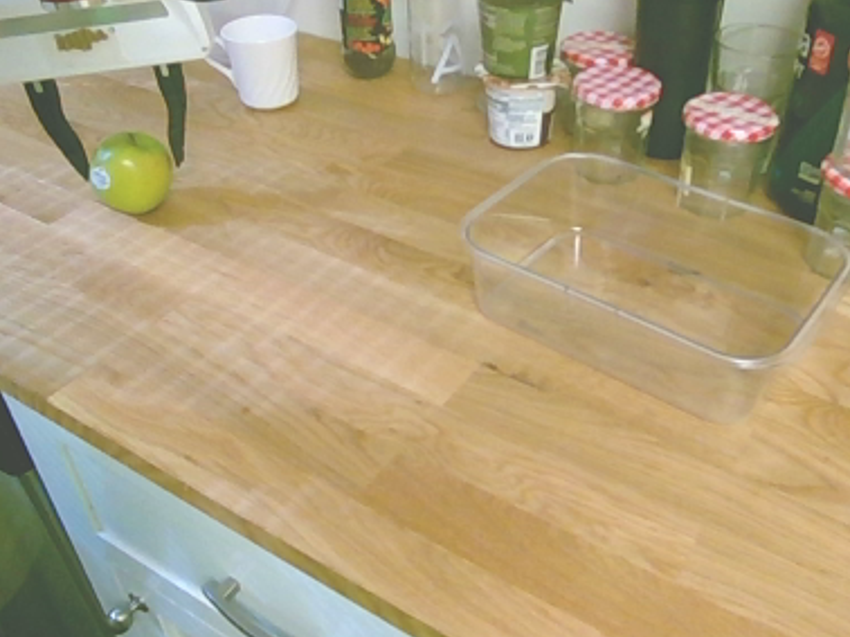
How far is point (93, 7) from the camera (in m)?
0.73
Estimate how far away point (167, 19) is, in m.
0.74
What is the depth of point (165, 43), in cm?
74.9
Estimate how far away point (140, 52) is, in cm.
75.0
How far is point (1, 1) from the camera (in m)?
0.71
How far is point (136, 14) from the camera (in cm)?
73.6
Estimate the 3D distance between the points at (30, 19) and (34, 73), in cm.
4.5
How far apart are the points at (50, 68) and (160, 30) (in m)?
0.10
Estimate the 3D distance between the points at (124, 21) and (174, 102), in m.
0.08
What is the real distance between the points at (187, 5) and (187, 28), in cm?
2.0
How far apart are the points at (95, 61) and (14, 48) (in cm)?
6.4
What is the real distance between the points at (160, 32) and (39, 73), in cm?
11.0
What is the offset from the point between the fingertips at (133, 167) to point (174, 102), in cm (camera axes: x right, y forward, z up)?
5.1, -3.9, 5.2
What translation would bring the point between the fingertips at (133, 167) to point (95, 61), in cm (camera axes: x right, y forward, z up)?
-0.5, -7.3, 7.8
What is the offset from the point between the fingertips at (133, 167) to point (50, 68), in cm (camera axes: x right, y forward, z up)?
-4.2, -7.5, 7.2
